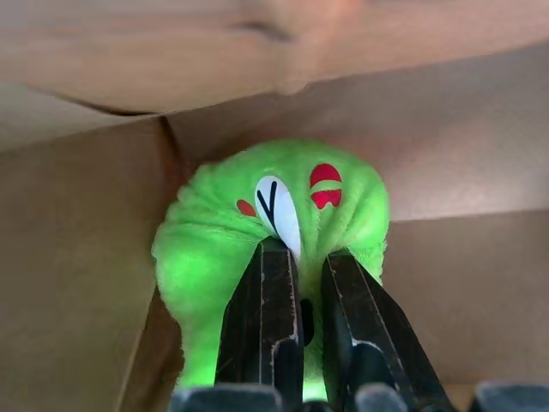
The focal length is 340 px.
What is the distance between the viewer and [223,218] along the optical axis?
0.108 metres

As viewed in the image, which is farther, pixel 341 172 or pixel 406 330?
pixel 341 172

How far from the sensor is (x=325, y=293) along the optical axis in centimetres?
7.9

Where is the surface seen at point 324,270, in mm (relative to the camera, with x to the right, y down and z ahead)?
(13, 16, 83)

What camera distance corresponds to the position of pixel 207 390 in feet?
0.163

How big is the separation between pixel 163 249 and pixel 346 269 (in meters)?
0.065

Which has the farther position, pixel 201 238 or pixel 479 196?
pixel 479 196

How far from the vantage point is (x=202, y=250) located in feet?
0.351

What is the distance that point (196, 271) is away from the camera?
0.348 ft

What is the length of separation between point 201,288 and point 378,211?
0.058 metres

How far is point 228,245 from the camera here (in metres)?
0.106

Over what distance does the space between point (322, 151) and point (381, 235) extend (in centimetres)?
3.0

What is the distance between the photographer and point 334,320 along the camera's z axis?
2.74 inches

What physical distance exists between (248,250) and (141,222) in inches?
1.97

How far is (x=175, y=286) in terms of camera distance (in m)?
0.109

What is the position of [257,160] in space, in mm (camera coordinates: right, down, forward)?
(-4, -14, 104)

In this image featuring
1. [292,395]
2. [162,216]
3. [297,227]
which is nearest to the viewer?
[292,395]

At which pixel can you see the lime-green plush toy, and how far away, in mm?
(256, 233), 104 mm
